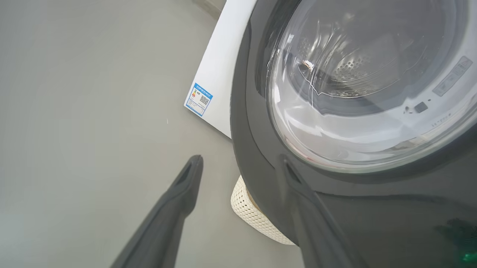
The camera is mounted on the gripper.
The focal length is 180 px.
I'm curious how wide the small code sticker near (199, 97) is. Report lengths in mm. 72
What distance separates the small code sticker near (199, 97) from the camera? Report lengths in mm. 633
